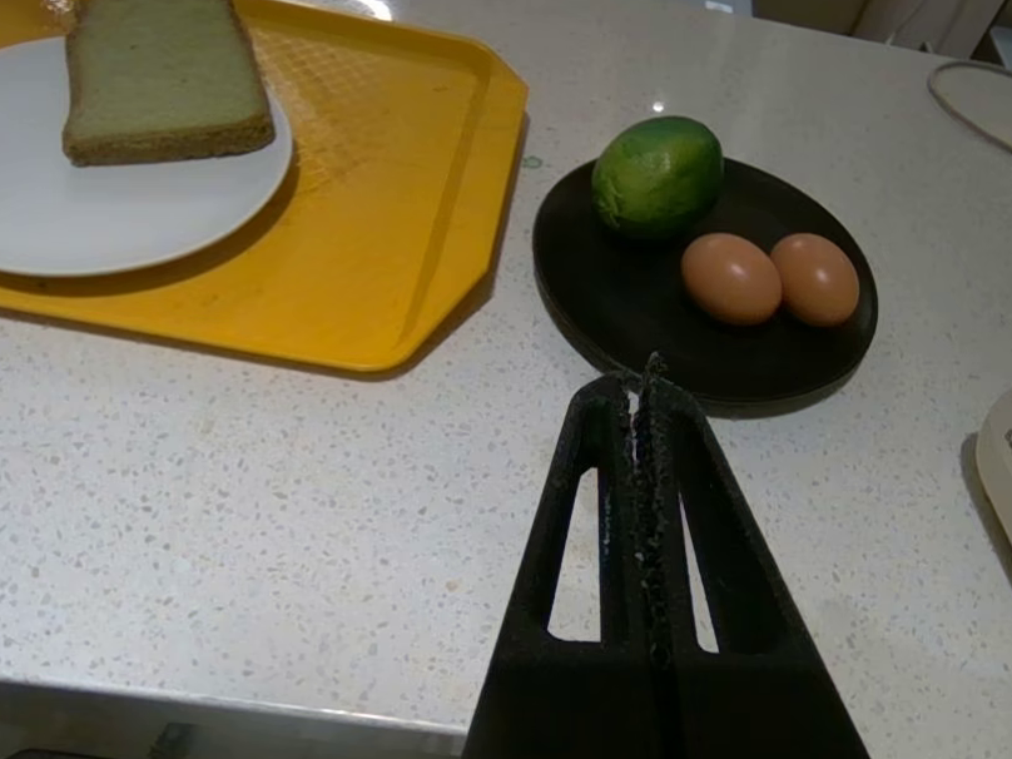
the egg at (730, 274) real width = 0.058 m
